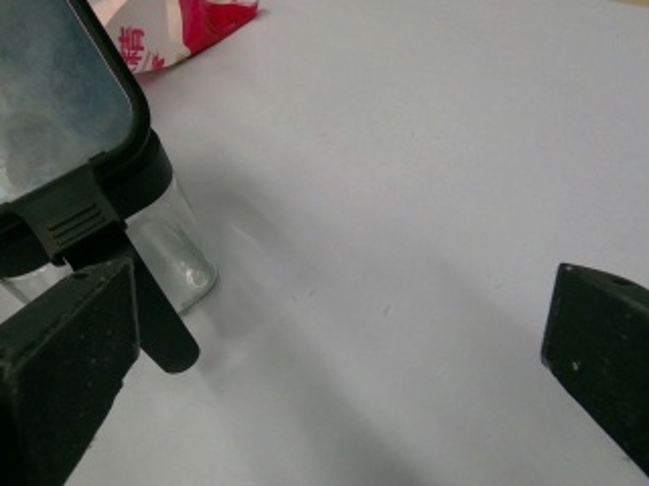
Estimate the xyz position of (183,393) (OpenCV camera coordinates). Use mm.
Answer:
(-58, 62, 178)

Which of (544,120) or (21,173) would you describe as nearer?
(21,173)

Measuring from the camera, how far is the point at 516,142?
0.823 ft

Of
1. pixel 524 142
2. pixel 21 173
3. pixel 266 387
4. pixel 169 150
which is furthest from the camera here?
pixel 169 150

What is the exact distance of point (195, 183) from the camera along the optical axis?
25.8 cm

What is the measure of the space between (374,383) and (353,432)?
0.020 meters

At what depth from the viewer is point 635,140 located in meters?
0.241

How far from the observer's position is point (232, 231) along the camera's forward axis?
23.1 centimetres

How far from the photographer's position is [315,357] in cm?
18.3

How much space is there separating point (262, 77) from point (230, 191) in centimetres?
11.8

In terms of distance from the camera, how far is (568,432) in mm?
156

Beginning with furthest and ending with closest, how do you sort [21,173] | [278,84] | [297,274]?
[278,84], [297,274], [21,173]

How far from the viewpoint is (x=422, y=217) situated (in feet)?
0.735

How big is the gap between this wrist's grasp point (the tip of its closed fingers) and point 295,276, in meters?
0.099

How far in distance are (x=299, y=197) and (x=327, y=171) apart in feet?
0.082

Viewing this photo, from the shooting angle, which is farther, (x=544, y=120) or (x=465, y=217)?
(x=544, y=120)

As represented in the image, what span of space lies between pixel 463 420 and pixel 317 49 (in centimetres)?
28.3

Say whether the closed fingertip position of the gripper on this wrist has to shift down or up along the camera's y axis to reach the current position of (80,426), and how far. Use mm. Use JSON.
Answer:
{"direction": "down", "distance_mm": 22}

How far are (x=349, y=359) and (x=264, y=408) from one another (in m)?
0.039

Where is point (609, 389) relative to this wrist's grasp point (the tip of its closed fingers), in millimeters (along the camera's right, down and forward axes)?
(47, 19, -35)

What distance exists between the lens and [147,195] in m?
0.139

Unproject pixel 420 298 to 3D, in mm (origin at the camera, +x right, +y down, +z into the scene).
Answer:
(41, 24, 195)

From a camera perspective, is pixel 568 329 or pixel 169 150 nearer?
pixel 568 329

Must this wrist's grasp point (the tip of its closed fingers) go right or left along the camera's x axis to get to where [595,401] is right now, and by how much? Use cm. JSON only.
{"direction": "right", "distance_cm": 4.7}

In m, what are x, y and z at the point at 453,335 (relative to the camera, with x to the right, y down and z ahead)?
(0.052, 0.038, 0.183)

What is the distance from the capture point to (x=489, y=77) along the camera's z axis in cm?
29.2

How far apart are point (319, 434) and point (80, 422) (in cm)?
11.4
